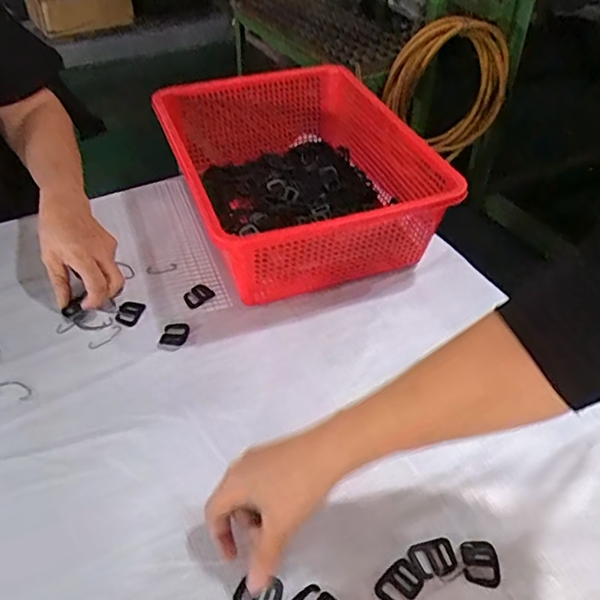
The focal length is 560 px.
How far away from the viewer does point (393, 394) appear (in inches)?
14.58

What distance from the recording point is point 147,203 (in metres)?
0.744

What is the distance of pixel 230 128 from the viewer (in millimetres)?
806

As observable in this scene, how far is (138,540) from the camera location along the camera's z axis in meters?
0.439

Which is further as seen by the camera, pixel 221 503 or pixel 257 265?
pixel 257 265

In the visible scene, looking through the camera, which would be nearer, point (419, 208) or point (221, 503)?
point (221, 503)

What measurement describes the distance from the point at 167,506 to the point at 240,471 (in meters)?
0.098

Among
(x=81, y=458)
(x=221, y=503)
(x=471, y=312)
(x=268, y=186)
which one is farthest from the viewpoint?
(x=268, y=186)

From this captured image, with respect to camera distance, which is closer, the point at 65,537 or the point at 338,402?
the point at 65,537

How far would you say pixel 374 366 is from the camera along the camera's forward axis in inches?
22.09

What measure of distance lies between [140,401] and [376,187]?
0.413m

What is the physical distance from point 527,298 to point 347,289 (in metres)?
0.304

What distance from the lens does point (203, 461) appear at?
0.489 m

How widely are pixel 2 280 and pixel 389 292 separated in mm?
444

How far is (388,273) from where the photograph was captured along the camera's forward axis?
2.167ft

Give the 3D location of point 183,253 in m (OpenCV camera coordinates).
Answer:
(-0.144, -0.057, 0.693)

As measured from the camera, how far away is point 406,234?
61.7 cm

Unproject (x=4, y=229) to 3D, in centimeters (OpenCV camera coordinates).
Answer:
(-37.1, -8.8, 70.7)

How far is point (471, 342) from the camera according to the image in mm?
362

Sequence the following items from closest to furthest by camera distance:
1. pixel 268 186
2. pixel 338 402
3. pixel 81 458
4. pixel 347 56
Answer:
1. pixel 81 458
2. pixel 338 402
3. pixel 268 186
4. pixel 347 56

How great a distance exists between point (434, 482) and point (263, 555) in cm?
16.1

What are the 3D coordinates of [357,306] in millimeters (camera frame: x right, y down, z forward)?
(64, 7, 624)

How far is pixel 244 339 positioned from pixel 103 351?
14.3cm
